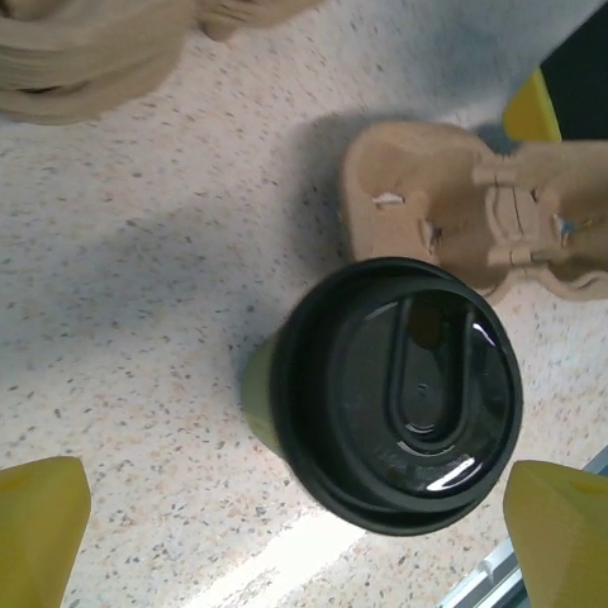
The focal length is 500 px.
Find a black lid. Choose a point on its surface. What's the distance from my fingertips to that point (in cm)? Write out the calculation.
Where the fingertips would meet: pixel (295, 484), depth ≈ 9.3 cm
Black lid: pixel (397, 393), depth ≈ 14.5 cm
Forward = object depth - fingertip depth = 14.5 - 9.3 = 5.2 cm
Right of the fingertips ≈ 3.1 cm
Down from the fingertips ≈ -0.8 cm
Straight-line distance = √(forward² + right² + down²) = √(5.2² + 3.1² + (-0.8)²) = 6.1 cm
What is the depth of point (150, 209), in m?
0.25
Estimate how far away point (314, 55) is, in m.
0.30
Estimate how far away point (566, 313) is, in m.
0.33
